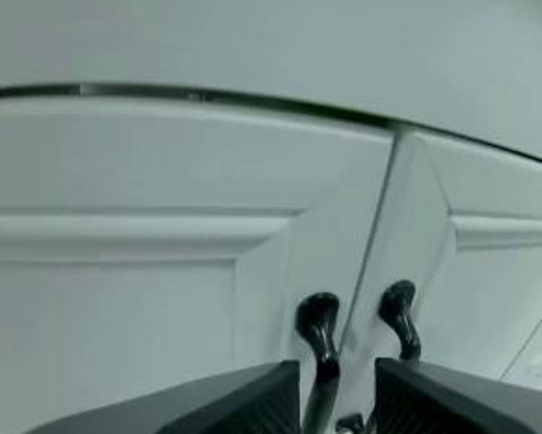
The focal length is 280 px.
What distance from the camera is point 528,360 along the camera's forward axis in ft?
0.717

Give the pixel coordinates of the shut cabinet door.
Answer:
[79, 313]

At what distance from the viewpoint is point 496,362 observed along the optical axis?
0.614 feet

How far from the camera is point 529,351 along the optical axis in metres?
0.205

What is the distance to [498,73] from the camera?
0.075 metres

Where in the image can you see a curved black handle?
[317,349]
